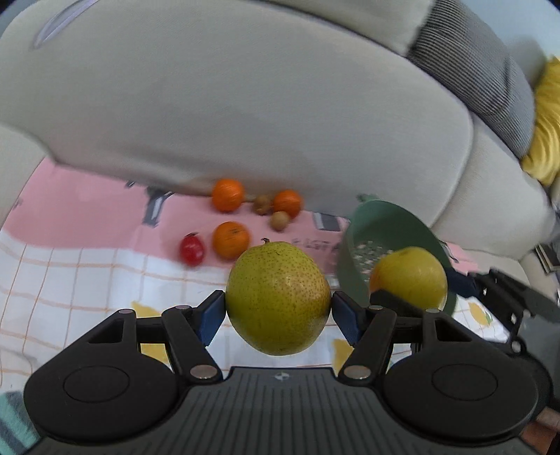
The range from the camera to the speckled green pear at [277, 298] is 4.5 inches.
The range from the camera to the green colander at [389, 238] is 15.2 inches.
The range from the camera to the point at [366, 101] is 12.8 inches.
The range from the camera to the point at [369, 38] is 12.2 inches.
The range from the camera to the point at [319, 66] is 11.4 inches.
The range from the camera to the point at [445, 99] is 14.0 inches.
